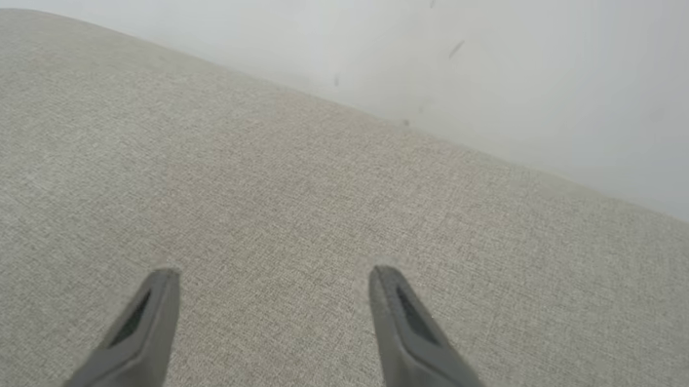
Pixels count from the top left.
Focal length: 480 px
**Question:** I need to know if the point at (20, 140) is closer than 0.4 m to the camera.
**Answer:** yes

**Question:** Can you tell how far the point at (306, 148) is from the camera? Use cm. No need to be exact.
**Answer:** 30 cm, roughly.

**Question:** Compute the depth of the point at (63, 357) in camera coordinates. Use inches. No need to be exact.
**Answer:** The point at (63, 357) sits about 7 in away.

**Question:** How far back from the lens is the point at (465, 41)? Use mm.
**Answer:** Close to 464 mm.

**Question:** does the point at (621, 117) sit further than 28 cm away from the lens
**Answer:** yes

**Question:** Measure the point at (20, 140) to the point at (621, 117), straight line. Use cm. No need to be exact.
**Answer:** It's about 46 cm.

